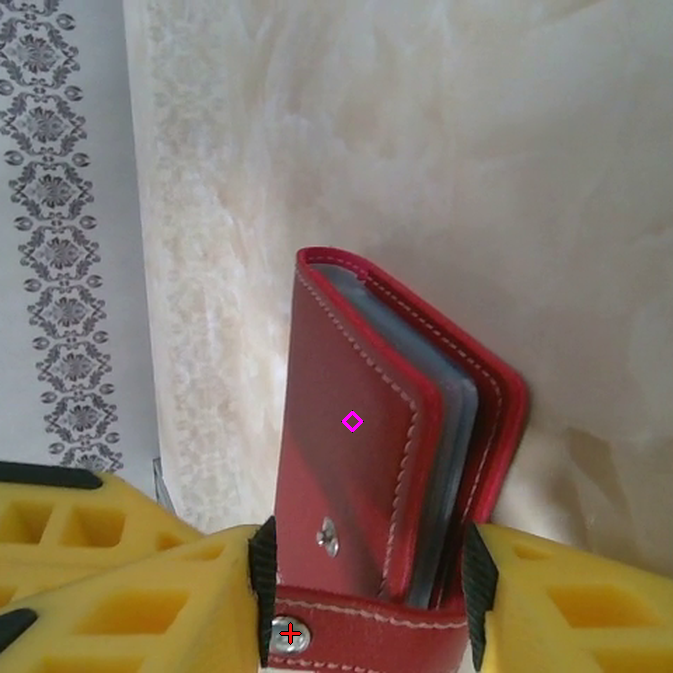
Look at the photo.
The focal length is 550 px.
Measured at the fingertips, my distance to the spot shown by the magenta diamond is 2.8 centimetres.
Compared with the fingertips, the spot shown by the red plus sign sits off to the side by 1.5 centimetres to the left.
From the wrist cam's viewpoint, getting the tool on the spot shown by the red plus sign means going down.
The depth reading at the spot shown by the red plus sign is 10.4 centimetres.
